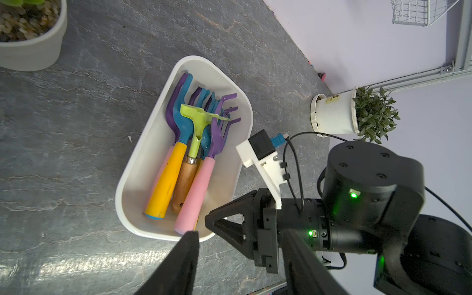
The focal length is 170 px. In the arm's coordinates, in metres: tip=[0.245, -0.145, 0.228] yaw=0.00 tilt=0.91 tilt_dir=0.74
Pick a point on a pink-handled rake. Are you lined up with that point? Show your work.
Pink-handled rake: at (197, 194)
Going straight down, the gripper lands at: (238, 239)
Offset right in the image: about 0.056 m (measured parallel to the ground, though from here the point appears left of the landing spot)
Offset up in the image: about -0.003 m
Image right, in the arm's axes = (cos(yaw), sin(yaw)) = (cos(0.00), sin(0.00)) = (1.000, 0.000)
Image up, in the arm's axes = (-sin(yaw), cos(yaw)) = (0.000, 1.000)
Move = offset right * image right + offset up * image up = 0.056 * (1.000, 0.000) + (-0.003) * (0.000, 1.000) = (0.056, -0.003) m
Target = tip + move = (0.245, -0.145) + (0.056, -0.003) = (0.301, -0.148) m
Length of the move = sqrt(0.056^2 + (-0.003)^2) = 0.056 m
Lined up (within 0.02 m)? 0.056 >= 0.02, so no
